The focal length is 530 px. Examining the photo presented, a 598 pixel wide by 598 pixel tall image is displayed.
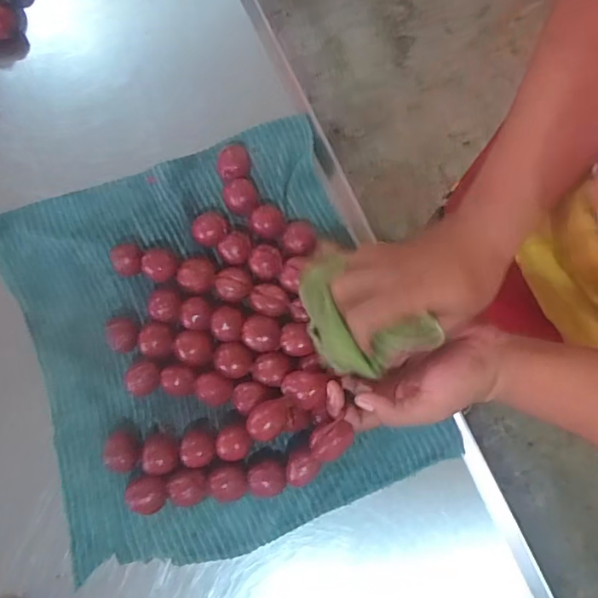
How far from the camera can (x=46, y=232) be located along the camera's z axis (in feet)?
1.758

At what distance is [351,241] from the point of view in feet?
1.797

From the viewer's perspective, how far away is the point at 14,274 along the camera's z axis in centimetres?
53.0

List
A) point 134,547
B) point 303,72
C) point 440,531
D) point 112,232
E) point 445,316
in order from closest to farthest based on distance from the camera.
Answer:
point 445,316, point 134,547, point 112,232, point 440,531, point 303,72

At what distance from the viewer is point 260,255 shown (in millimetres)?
518

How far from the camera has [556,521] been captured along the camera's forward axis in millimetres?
1258

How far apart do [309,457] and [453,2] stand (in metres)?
1.434

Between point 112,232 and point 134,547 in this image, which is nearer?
point 134,547

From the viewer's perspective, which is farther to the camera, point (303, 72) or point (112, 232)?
point (303, 72)

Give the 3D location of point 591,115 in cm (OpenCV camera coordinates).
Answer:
(20.9, -13.1, 37.7)

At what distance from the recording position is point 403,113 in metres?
1.399

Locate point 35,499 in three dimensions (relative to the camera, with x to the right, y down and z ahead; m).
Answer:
(-0.266, 0.202, 0.532)

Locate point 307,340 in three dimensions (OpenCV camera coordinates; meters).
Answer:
(0.008, 0.039, 0.497)

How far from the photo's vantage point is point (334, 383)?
467mm

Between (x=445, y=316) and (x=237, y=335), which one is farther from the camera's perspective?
(x=237, y=335)

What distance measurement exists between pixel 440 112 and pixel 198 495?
1.231 meters

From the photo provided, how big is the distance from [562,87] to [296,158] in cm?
26.3

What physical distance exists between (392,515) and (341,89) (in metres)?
1.105

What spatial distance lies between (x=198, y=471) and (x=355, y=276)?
23.1cm

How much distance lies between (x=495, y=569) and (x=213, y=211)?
517 mm

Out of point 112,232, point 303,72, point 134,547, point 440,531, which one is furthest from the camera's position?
point 303,72

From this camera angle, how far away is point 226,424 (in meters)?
0.506

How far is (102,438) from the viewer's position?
0.507 metres
